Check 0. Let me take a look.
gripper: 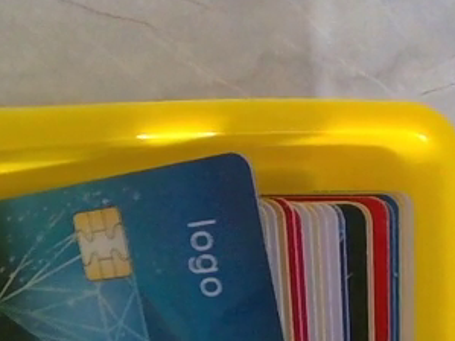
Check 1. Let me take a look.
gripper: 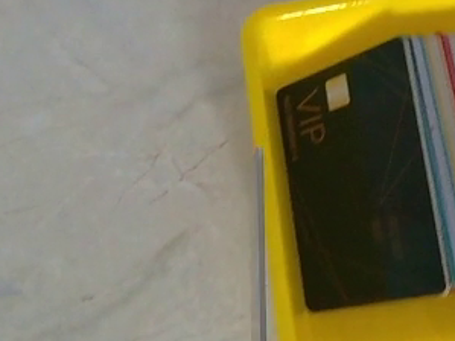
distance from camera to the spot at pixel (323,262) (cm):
20.6
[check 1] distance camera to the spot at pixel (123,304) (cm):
22.3
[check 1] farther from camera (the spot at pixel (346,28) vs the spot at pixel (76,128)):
spot at pixel (76,128)
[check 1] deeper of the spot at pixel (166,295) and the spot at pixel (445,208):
spot at pixel (166,295)
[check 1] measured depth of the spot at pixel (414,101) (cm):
19.1
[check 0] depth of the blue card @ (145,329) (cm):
9.0
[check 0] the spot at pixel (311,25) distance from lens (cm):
13.0
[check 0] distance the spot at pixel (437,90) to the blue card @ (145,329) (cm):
8.9
